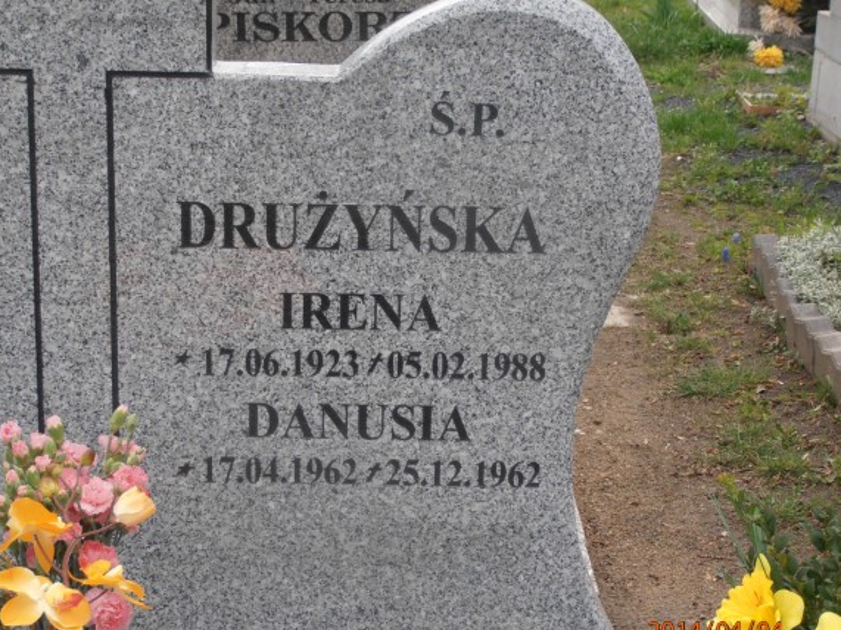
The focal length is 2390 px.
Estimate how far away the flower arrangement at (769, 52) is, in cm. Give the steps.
Endpoints: (749, 54), (784, 54)
Actual span ~ 12.5 cm
Apparent span = 784 - 749 = 35 px
Depth = focal length * actual span / apparent span = 2390 * 12.5 / 35 = 853.6 cm
